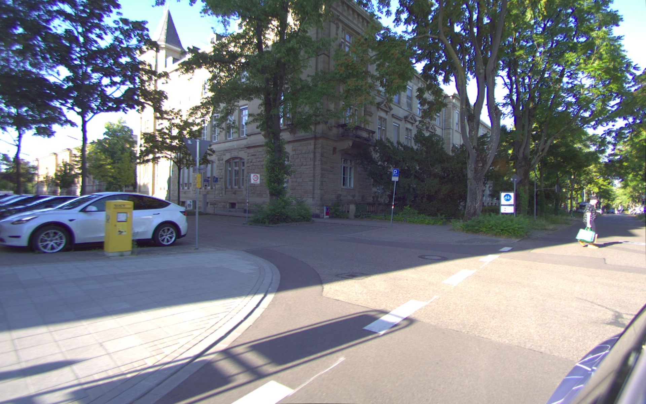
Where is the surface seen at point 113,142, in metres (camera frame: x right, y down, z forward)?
(-36.29, -9.38, 58.98)

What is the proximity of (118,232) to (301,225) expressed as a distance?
1162 cm

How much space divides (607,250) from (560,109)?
627 inches

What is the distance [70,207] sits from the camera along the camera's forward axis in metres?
8.61

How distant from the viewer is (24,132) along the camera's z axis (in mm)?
19468

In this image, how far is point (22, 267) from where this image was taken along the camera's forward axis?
607 cm

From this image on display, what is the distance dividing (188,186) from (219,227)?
79.0 ft

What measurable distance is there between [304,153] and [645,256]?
19.9 m

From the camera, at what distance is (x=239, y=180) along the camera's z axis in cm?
3248

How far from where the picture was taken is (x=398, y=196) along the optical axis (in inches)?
998

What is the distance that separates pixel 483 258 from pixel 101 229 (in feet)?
33.6

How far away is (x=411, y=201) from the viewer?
22622mm

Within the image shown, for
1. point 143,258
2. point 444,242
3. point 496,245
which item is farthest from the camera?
point 444,242

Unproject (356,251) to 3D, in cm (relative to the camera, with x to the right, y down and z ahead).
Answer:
(109, 150, 979)

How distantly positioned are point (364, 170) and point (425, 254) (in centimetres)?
2018

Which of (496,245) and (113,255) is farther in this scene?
(496,245)

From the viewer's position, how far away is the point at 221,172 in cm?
3418

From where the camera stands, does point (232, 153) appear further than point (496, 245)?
Yes

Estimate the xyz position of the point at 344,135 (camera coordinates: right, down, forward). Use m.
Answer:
(1.97, -4.60, 25.60)

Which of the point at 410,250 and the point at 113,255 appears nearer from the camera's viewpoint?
the point at 113,255

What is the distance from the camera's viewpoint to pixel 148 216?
10.1 metres

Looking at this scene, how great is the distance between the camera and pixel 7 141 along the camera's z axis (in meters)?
20.6

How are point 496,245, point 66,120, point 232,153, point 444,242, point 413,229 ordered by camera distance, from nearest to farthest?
point 496,245
point 444,242
point 413,229
point 66,120
point 232,153
